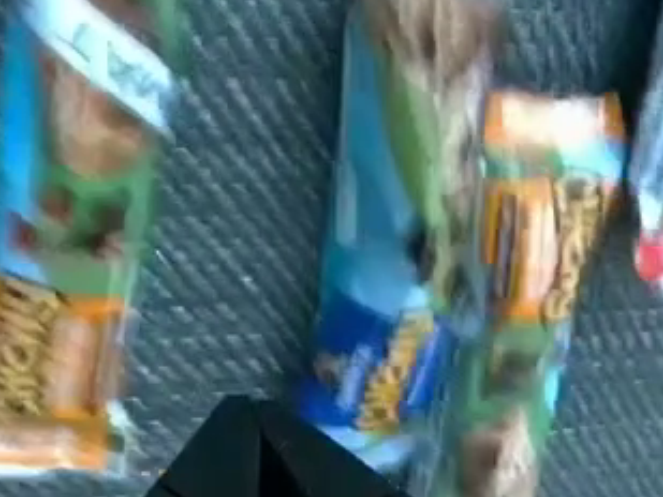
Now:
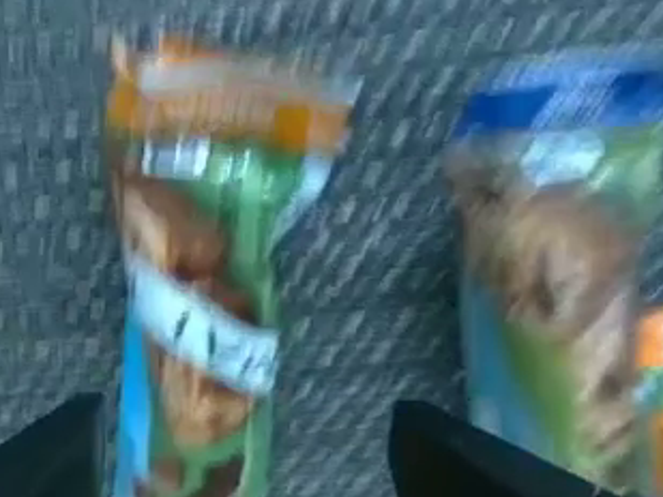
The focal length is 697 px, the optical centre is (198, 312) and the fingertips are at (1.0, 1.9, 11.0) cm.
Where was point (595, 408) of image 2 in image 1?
[452, 162]
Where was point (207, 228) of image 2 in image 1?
out of view
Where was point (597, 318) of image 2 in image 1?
[463, 76]
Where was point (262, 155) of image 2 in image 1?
out of view
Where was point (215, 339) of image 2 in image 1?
[113, 55]
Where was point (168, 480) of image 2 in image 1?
[51, 215]
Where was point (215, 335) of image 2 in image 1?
[113, 51]
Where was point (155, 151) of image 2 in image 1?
out of view
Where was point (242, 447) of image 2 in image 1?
[127, 188]
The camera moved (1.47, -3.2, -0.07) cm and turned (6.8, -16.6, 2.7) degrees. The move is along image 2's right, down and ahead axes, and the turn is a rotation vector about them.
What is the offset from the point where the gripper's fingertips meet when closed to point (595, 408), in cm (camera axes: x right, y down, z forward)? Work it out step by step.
Match in image 1: (452, 162)
Lens distortion: small
Without the rotation = (452, 162) rotated by (-6.8, 16.6, -2.7) degrees = (700, 211)
Disparity in y = 211 - 408 = -197 px
Pixels from centre = 211 - 312 = -101 px
Depth = (focal length * move down - pixels from centre * move ahead) / disparity = (697 * (-3.2) - (-101) * (-0.07)) / (-197) = (-2230.4 - 7.07) / (-197) = -2237.47 / (-197) = 11.4 cm
Right of the camera = (x - centre x) * depth / focal length = (595 - 198) * 11.4 / 697 = 6.5 cm
Down from the camera = (y - centre y) * depth / focal length = (408 - 312) * 11.4 / 697 = 1.6 cm
From the fingertips = (right, down, depth) - fingertips = (6.5, 1.6, 11.4) - (1.0, 1.9, 11.0) = (5.5, -0.3, 0.4) cm
Between the fingers? no
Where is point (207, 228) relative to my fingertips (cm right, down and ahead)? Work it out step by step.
Match in image 1: out of view, so can't triangulate
Depth by eye ~ 11.4 cm
Right of the camera = (x - centre x) * depth / focal length = (207 - 198) * 11.4 / 697 = 0.1 cm
Down from the camera = (y - centre y) * depth / focal length = (228 - 312) * 11.4 / 697 = -1.4 cm
From the fingertips = (right, down, depth) - fingertips = (0.1, -1.4, 11.4) - (1.0, 1.9, 11.0) = (-0.9, -3.3, 0.4) cm
Between the fingers? no
